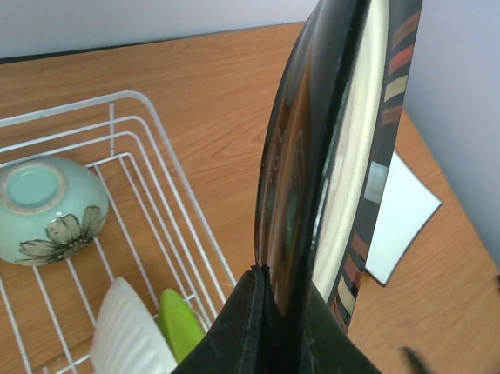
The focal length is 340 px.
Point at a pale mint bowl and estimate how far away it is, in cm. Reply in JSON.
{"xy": [50, 202], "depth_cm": 31.6}
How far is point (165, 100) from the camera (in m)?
0.477
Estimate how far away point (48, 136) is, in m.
0.400
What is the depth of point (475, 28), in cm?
60.6
